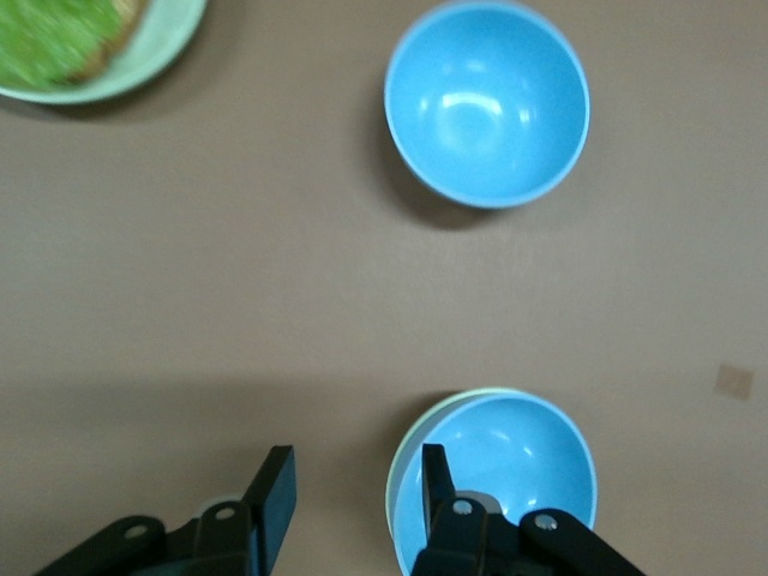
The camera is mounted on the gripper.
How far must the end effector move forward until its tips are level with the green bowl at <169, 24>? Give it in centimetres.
18 centimeters
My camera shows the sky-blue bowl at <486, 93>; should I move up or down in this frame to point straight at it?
up
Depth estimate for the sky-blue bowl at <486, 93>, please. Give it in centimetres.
34 centimeters
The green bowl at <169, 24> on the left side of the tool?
yes
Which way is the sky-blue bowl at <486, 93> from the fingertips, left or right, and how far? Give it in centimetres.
8 centimeters right
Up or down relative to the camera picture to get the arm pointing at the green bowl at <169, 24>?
up
